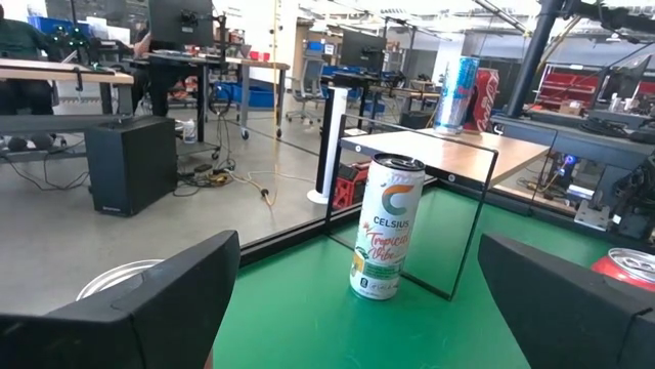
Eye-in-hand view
<question>If we want the red Coca-Cola can near x=626, y=264 and the white can near x=396, y=172 less likely to touch, which way should the red Coca-Cola can near x=626, y=264 be nudged sideways in the picture, right or left?</question>
<answer>right</answer>
<question>After an up-down flip of the picture, where would the white can near x=396, y=172 sit relative to the red Coca-Cola can near x=626, y=264: right or left?</question>
<answer>left</answer>
